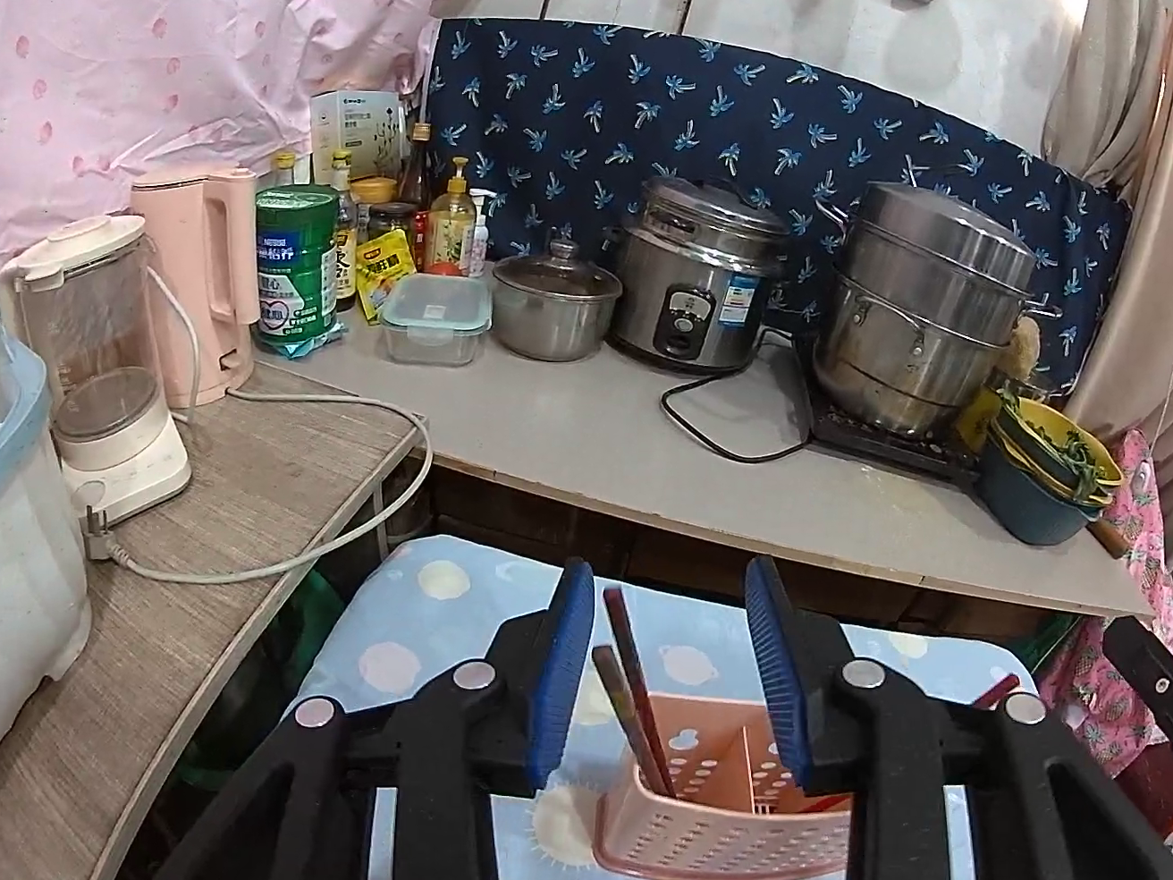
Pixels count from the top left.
To give the steel steamer more sideways clearance from the rice cooker, which way should the steel steamer be slid in the image, right or left? Answer: right
If I drag the steel steamer straight toward the rice cooker, which way does it move in the image, left or right? Answer: left
